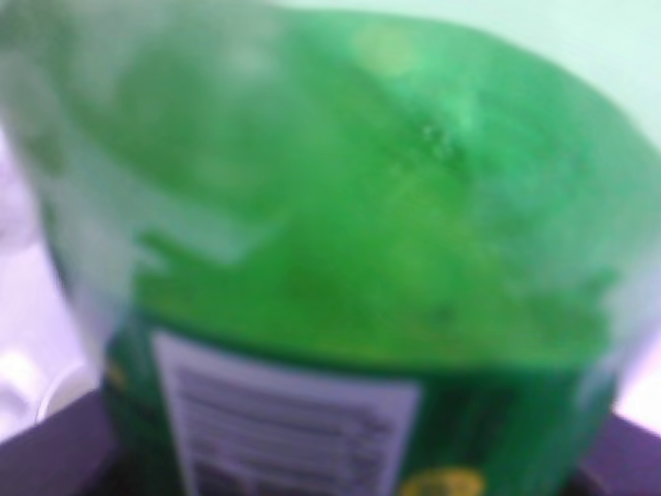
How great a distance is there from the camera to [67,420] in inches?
2.83

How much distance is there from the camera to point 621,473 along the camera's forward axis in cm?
5.7

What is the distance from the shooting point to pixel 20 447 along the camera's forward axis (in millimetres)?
65

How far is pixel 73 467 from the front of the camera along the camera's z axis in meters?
0.060

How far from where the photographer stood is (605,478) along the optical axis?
0.056m

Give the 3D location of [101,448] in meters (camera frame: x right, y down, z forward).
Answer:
(-0.029, 0.028, 0.064)

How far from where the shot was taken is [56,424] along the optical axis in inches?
2.80

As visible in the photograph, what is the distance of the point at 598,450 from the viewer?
64 millimetres

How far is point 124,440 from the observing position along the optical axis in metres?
0.067

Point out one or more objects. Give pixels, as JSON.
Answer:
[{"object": "green bottle", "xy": [362, 207]}]
